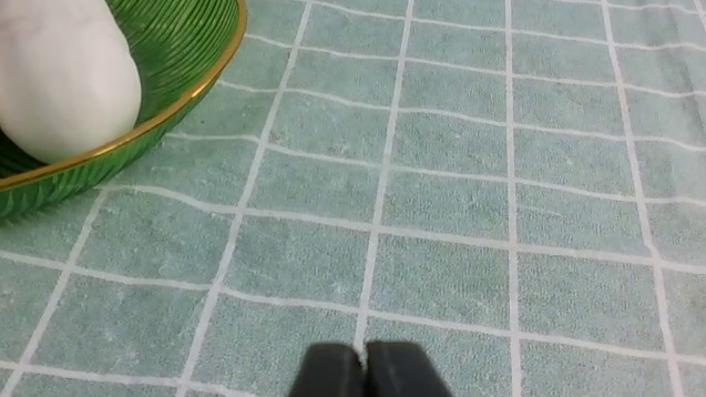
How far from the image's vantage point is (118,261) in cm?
32.8

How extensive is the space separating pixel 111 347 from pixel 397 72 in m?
0.190

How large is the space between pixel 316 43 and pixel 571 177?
5.29 inches

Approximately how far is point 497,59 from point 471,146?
0.235 ft

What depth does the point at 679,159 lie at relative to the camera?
0.398 m

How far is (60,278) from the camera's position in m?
0.320

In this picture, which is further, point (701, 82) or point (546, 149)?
point (701, 82)

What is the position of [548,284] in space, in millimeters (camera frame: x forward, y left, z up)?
(335, -64, -28)

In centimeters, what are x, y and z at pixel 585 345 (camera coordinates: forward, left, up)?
(31.6, -7.2, -4.5)

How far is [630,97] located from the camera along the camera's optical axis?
430 mm

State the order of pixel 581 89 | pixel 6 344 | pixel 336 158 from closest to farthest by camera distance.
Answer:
pixel 6 344
pixel 336 158
pixel 581 89

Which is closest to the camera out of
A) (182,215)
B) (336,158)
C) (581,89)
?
(182,215)

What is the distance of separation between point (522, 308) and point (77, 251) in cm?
14.6

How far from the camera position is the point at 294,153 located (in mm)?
383

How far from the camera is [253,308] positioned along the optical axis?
31.7 cm

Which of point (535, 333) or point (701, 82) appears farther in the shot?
point (701, 82)

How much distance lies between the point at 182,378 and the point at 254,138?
0.122 metres

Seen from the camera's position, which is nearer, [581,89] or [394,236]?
[394,236]

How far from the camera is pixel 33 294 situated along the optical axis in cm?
31.4

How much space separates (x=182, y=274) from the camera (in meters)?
0.326

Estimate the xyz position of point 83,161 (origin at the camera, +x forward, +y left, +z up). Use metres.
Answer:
(0.311, 0.084, 0.012)

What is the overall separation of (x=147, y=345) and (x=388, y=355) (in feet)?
0.670

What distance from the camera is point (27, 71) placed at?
13.30 inches
